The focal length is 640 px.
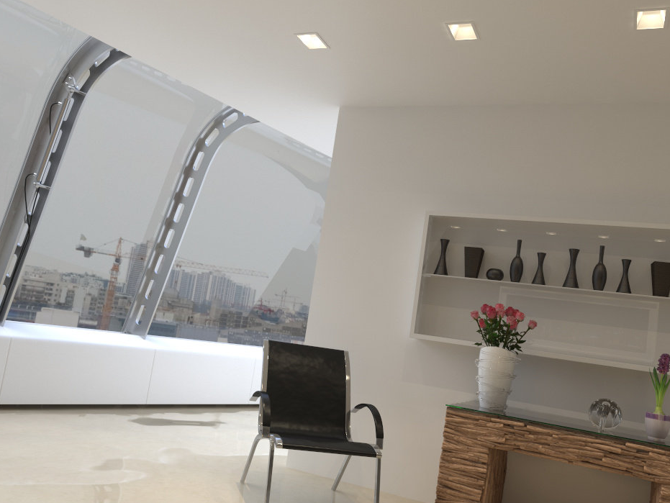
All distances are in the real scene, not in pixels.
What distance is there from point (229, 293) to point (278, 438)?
14.8 feet

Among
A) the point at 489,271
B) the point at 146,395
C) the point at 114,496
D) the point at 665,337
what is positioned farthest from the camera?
the point at 146,395

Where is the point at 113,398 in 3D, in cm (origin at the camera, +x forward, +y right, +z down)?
(628, -219, 145)

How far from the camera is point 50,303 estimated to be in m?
6.20

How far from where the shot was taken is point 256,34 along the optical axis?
4.14 metres

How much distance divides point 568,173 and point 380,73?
1.48 m

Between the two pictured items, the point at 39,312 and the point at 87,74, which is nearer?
the point at 87,74

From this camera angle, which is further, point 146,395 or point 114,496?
point 146,395

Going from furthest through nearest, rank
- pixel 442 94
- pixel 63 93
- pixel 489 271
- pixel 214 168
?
pixel 214 168 → pixel 63 93 → pixel 442 94 → pixel 489 271

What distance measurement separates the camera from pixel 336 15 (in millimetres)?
3750

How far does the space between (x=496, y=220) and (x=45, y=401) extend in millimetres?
4244

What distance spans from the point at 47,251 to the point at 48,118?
4.14ft

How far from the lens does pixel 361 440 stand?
470cm

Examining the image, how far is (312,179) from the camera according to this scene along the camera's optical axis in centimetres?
825

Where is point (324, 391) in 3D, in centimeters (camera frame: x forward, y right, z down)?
(433, -7, 95)

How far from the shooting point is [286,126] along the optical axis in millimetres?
5967

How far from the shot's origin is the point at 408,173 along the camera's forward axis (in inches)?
194

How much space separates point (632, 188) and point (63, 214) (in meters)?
4.87

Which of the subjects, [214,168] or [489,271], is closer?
[489,271]

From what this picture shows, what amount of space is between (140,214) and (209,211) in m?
0.89

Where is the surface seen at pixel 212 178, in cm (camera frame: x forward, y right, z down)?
(717, -138, -82)

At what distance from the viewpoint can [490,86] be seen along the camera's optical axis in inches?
175

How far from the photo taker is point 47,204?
586cm
